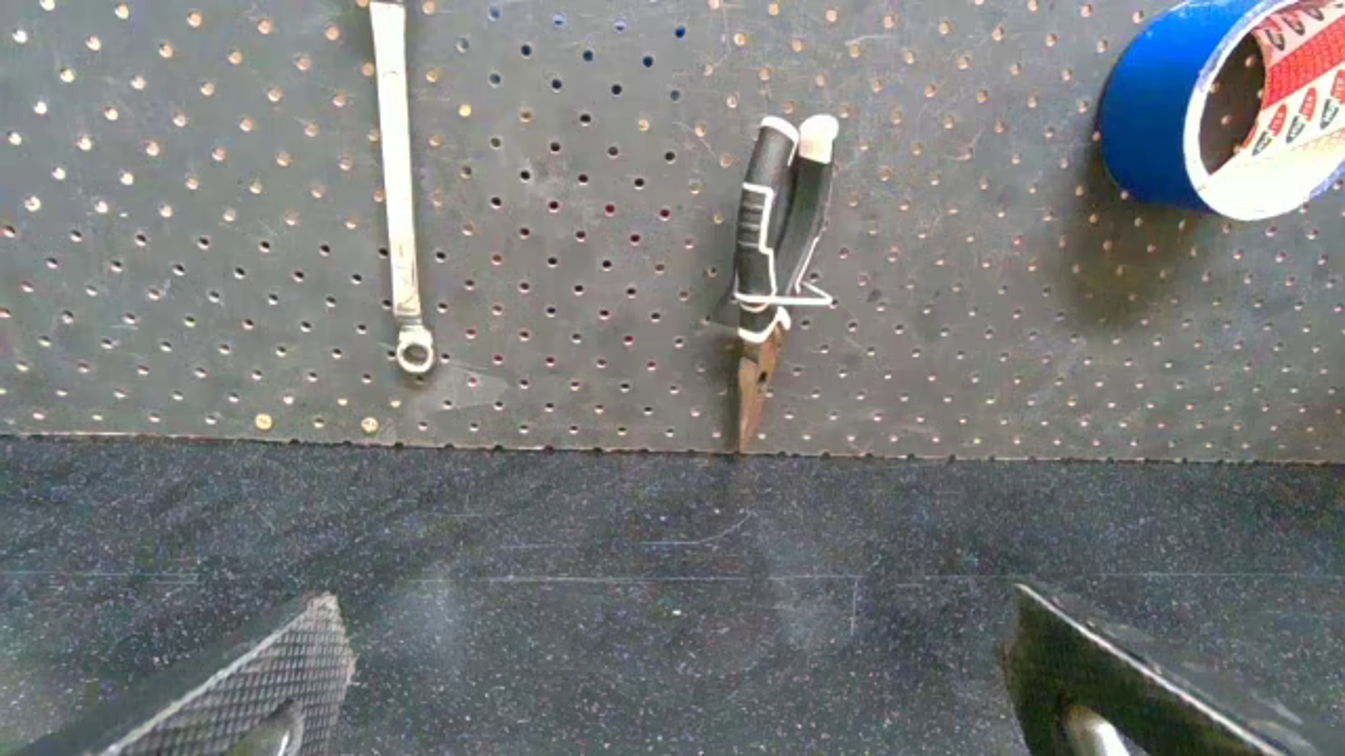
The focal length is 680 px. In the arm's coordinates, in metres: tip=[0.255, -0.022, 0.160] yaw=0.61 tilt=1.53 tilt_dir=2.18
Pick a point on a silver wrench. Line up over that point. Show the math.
Silver wrench: pixel (394, 169)
Going straight down, the gripper lands: below the image
Gap right in the image ≈ -0.131 m
Gap up in the image ≈ 0.227 m
Image right, in the arm's axes = (cos(yaw), sin(yaw)) = (cos(0.61), sin(0.61)) = (0.820, 0.573)
Image up, in the arm's axes = (-sin(yaw), cos(yaw)) = (-0.573, 0.820)
Move = gap right · image right + gap up · image up = -0.131 · (0.820, 0.573) + 0.227 · (-0.573, 0.820) = (-0.237, 0.111) m
New position = tip + move = (0.255, -0.022) + (-0.237, 0.111) = (0.018, 0.089) m
Distance to move = √((-0.237)² + 0.111²) = 0.262 m
Lined up before the move (within 0.02 m)? 0.262 ≥ 0.02, so no
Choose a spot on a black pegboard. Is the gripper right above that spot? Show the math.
Black pegboard: pixel (591, 253)
Going straight down, the gripper lands: below the image
Gap right in the image ≈ -0.044 m
Gap up in the image ≈ 0.242 m
Image right, in the arm's axes = (cos(yaw), sin(yaw)) = (cos(0.61), sin(0.61)) = (0.820, 0.573)
Image up, in the arm's axes = (-sin(yaw), cos(yaw)) = (-0.573, 0.820)
Move = gap right · image right + gap up · image up = -0.044 · (0.820, 0.573) + 0.242 · (-0.573, 0.820) = (-0.175, 0.173) m
New position = tip + move = (0.255, -0.022) + (-0.175, 0.173) = (0.080, 0.151) m
Distance to move = √((-0.175)² + 0.173²) = 0.246 m
Lined up (within 0.02 m)? 0.246 ≥ 0.02, so no
